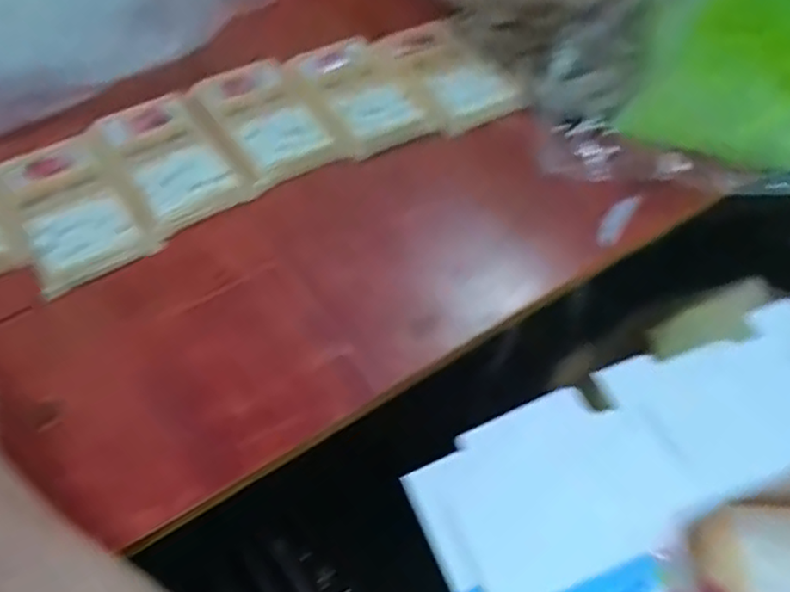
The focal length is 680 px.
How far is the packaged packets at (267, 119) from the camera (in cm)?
55.6
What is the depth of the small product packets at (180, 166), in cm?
53.2
